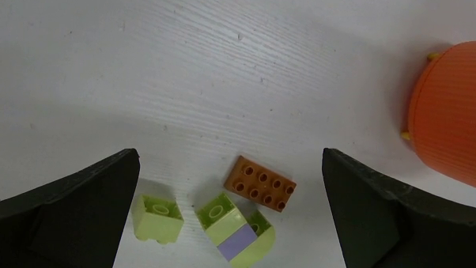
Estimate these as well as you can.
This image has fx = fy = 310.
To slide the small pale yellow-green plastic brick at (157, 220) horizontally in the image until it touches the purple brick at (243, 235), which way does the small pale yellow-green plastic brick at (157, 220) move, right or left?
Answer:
right
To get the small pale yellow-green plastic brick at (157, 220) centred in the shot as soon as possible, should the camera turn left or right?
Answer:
left
